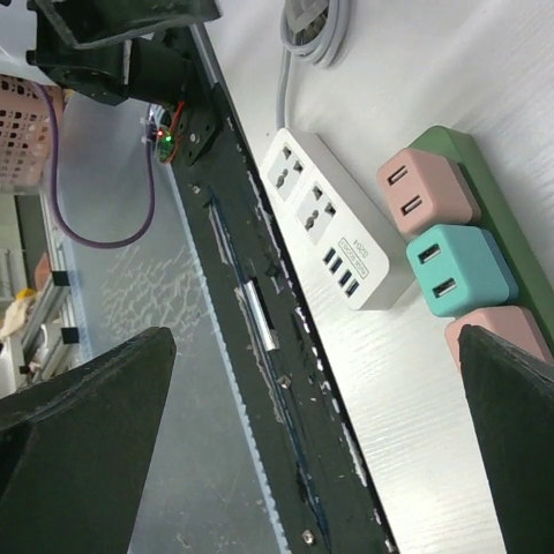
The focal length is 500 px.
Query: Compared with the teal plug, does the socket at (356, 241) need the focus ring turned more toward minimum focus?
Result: no
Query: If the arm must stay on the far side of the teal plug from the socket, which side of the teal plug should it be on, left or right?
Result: right
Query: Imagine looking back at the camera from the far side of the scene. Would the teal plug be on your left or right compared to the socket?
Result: left
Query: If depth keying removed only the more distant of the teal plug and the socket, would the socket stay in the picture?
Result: no
